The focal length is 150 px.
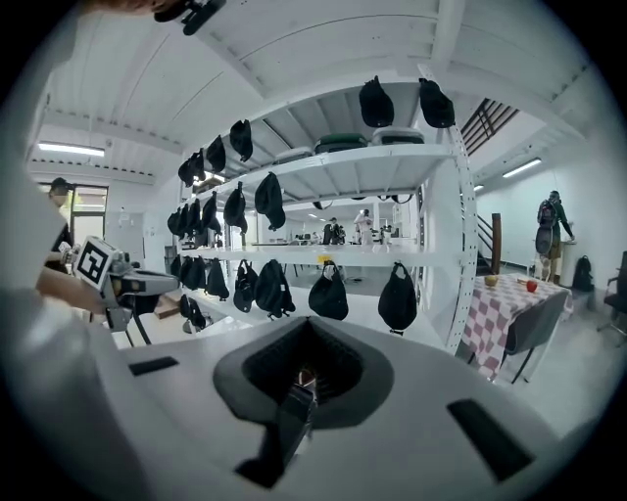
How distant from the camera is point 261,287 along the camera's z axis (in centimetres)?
66.1

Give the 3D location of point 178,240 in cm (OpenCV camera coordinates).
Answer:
(-120.5, -5.6, 107.3)

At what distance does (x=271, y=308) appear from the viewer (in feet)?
2.053

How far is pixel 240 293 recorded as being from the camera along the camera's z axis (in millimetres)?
766

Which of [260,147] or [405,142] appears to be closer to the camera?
[405,142]

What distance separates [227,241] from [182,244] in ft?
1.842

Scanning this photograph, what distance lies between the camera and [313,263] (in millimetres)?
615

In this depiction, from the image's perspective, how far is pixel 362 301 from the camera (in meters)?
1.016

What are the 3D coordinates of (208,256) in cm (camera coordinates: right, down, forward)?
(-69.6, 7.1, 87.5)

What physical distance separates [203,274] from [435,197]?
163.5 centimetres

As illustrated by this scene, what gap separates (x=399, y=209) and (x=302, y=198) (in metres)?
4.267

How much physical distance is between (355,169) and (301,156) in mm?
379

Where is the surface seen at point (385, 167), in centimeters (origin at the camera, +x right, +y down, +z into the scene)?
(34.9, -37.2, 60.8)

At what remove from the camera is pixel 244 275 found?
768 mm

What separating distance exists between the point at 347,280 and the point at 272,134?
2.708 m

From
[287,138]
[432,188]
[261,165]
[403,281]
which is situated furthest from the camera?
[261,165]

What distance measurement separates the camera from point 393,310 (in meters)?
0.457

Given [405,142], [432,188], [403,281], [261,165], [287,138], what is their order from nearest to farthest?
[403,281] → [405,142] → [432,188] → [287,138] → [261,165]

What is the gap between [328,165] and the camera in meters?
0.596

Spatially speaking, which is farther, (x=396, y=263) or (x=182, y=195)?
(x=182, y=195)

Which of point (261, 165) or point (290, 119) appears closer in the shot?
point (290, 119)

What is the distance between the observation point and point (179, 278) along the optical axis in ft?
3.098

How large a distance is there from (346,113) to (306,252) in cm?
89.2
